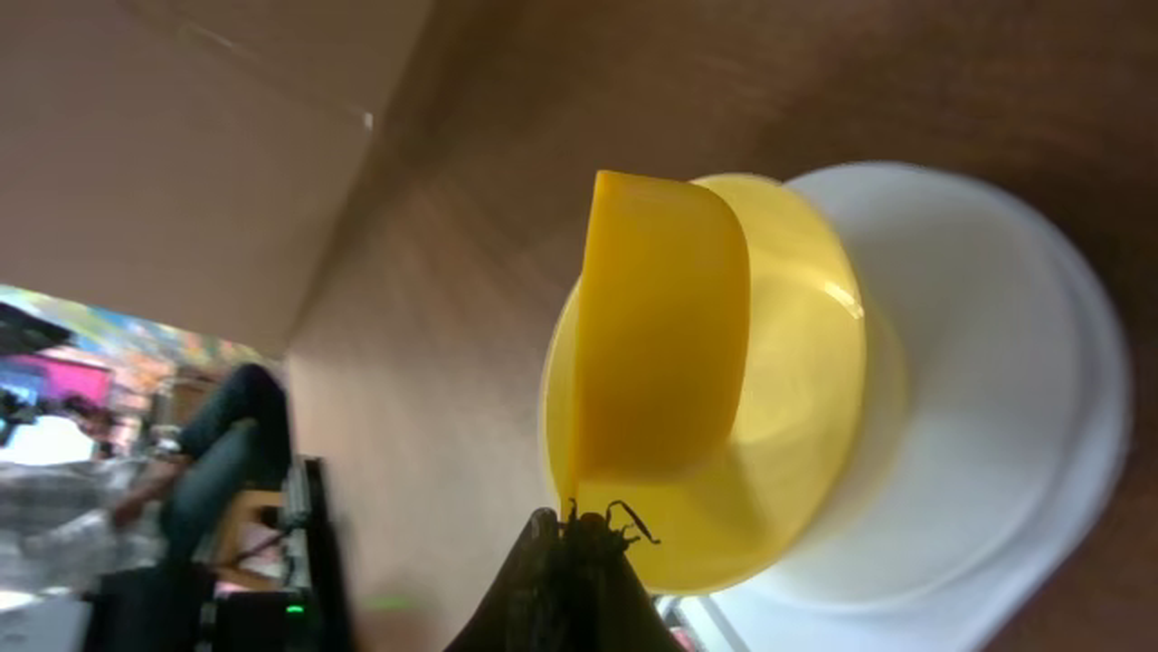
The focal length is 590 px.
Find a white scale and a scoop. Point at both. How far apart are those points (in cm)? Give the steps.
White scale: pixel (970, 495), depth ≈ 14.4 cm
Scoop: pixel (661, 326), depth ≈ 9.5 cm
Offset in the image plane ≈ 9.4 cm
Depth offset = 14.4 - 9.5 = 4.9 cm
Straight-line distance = √(offset in the image plane² + depth offset²) = √(9.4² + 4.9²) = 10.6 cm
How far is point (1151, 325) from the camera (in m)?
0.154
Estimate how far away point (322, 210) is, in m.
0.868
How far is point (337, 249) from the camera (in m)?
0.824
